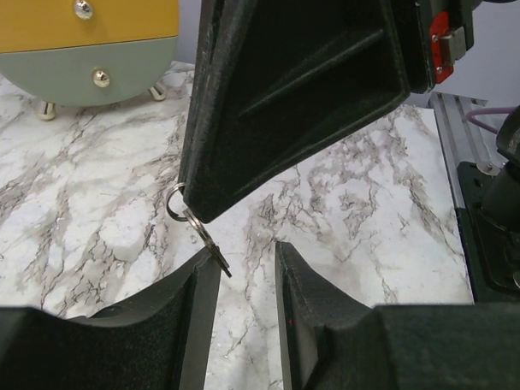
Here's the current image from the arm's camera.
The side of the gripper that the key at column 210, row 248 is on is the left.
